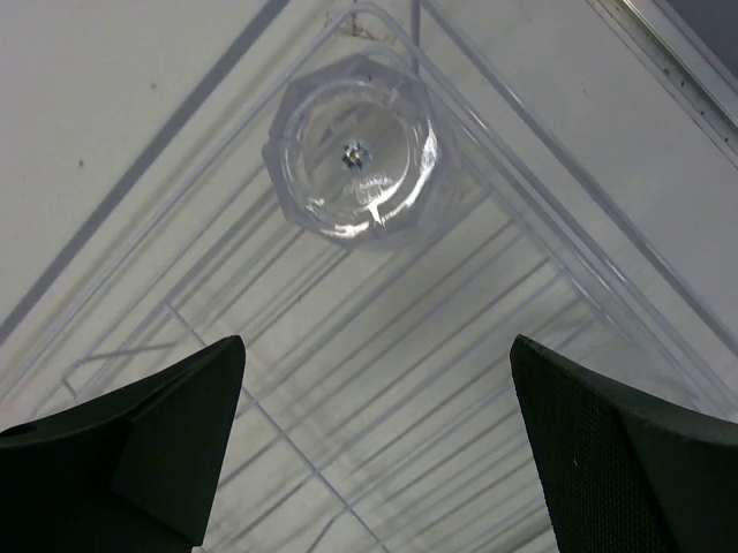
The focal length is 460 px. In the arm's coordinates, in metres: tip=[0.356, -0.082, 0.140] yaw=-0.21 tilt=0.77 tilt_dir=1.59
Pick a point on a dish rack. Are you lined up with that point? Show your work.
Dish rack: pixel (377, 437)
Spot straight below the gripper: (421, 286)
Offset right in the picture ≈ -0.028 m
Offset up in the picture ≈ -0.099 m
Picture right, in the arm's axes = (cos(yaw), sin(yaw)) = (cos(-0.21), sin(-0.21)) = (0.978, -0.208)
Picture up, in the arm's axes = (-sin(yaw), cos(yaw)) = (0.208, 0.978)
Move = offset right × picture right + offset up × picture up = -0.028 × (0.978, -0.208) + (-0.099) × (0.208, 0.978) = (-0.048, -0.091) m
New position = tip + move = (0.356, -0.082) + (-0.048, -0.091) = (0.308, -0.173) m
Distance to move = √((-0.048)² + (-0.091)²) = 0.103 m
Lined up (within 0.02 m)? 0.103 ≥ 0.02, so no
